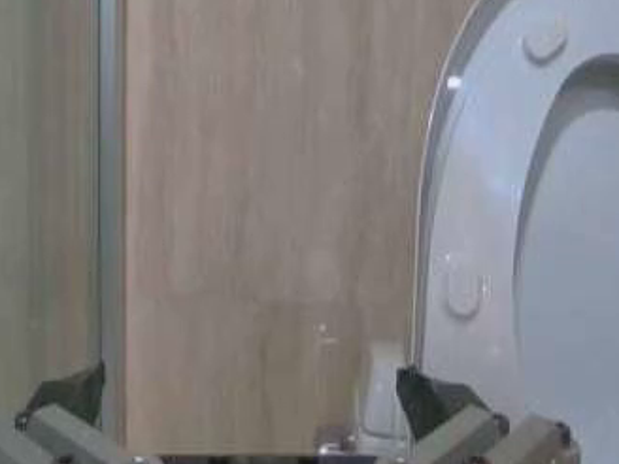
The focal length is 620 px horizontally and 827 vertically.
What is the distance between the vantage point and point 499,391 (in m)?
0.617

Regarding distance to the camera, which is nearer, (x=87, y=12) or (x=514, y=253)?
(x=514, y=253)

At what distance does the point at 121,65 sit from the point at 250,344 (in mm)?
403

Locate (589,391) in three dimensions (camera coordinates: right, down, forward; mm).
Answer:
(282, 121, 670)

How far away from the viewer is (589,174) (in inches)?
27.11

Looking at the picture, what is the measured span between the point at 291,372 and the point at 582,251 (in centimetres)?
47.0

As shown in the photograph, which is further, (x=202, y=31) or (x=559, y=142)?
(x=202, y=31)

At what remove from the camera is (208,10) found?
3.123ft

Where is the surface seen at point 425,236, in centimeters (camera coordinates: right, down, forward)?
(11.4, 0.3, 64.3)

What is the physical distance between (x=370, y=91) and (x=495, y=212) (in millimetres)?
355

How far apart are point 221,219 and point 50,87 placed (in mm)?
318

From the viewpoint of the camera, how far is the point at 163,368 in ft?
3.324

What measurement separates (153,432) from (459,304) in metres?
0.607

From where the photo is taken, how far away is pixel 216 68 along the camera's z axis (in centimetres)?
96.2

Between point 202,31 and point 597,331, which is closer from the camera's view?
point 597,331

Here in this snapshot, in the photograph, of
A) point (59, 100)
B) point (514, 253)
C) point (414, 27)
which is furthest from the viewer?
point (414, 27)

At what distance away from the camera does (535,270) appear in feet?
2.242

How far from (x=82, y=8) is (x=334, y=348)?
0.558 metres

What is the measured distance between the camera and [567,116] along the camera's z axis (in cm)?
68.6

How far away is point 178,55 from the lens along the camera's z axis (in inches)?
37.89

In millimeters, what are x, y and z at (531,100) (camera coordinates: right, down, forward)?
(225, -102, 660)

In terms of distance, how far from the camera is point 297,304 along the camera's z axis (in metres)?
0.988

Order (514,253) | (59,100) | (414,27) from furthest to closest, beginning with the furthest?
1. (414,27)
2. (59,100)
3. (514,253)
